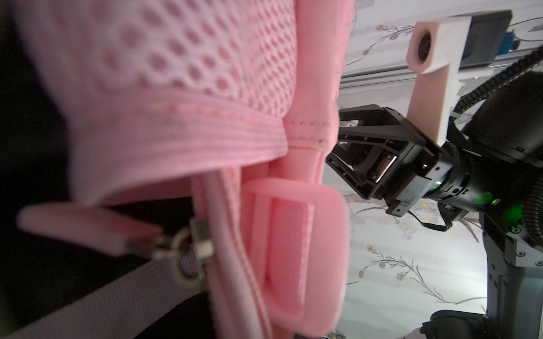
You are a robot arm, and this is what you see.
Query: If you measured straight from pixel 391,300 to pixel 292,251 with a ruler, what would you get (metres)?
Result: 0.854
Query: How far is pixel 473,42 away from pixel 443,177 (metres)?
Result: 0.095
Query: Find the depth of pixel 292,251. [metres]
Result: 0.060
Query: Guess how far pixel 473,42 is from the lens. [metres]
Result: 0.128
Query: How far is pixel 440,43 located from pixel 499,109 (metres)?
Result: 0.095
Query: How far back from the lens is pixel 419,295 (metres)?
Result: 0.648
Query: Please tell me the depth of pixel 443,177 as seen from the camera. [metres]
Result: 0.165
